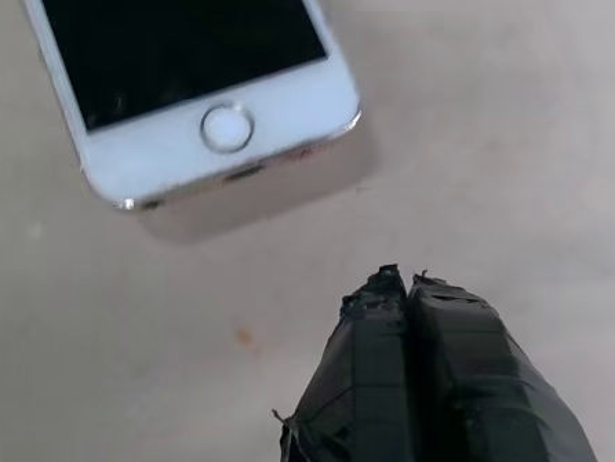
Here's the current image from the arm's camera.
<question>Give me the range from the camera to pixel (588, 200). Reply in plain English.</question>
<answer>From the viewpoint of this photo, pixel (588, 200) is 5 inches away.</answer>
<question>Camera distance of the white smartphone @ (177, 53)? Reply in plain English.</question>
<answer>Relative to the camera, the white smartphone @ (177, 53) sits at a depth of 5 inches.</answer>
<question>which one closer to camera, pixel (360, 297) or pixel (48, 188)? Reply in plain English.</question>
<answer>Pixel (360, 297) and pixel (48, 188) differ in depth, and the closer of them is pixel (360, 297).</answer>
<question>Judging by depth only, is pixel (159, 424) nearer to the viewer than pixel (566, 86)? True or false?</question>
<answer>True</answer>
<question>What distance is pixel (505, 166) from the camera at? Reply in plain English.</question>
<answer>The range from the camera to pixel (505, 166) is 5 inches.</answer>
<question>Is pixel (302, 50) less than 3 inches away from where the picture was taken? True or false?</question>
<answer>False</answer>
